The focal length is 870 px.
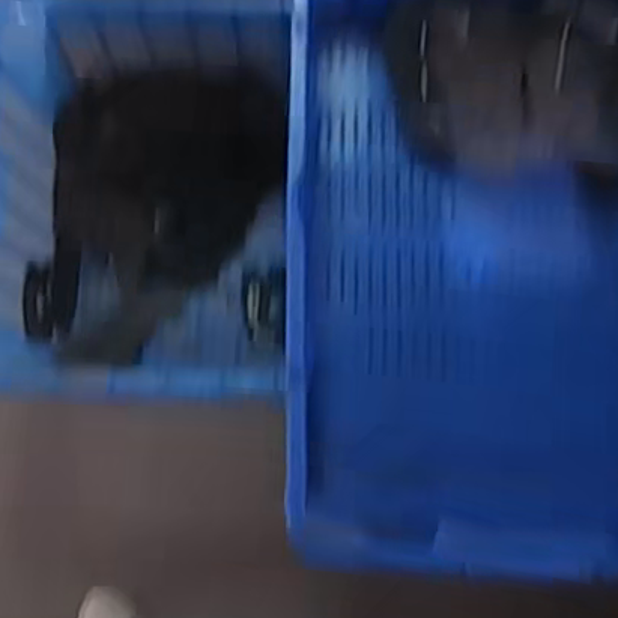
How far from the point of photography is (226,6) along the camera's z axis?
1093 millimetres

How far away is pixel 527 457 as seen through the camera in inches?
41.48

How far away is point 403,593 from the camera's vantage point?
1388 millimetres

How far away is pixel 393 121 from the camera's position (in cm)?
103.0

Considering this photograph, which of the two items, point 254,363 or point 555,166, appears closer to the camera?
point 555,166

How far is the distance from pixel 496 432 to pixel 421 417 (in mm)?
89

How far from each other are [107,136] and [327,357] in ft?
1.67

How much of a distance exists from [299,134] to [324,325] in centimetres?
24.8

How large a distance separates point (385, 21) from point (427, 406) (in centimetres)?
45.8

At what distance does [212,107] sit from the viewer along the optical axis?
126.6 centimetres

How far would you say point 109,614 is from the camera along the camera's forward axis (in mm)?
1299

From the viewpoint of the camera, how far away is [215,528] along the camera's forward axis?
49.65 inches

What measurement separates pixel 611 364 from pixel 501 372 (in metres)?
0.12

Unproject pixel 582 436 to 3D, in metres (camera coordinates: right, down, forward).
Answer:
(0.314, 0.143, 1.059)

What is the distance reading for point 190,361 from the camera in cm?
141.1

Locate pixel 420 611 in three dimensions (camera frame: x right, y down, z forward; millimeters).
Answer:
(163, 445, 1387)

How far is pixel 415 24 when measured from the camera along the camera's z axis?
1.02m

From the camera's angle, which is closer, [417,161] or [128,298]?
[417,161]

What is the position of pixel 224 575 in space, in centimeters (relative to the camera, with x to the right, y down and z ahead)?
(-11.9, 36.4, 126.4)

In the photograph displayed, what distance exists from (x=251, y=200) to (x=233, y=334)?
0.713ft
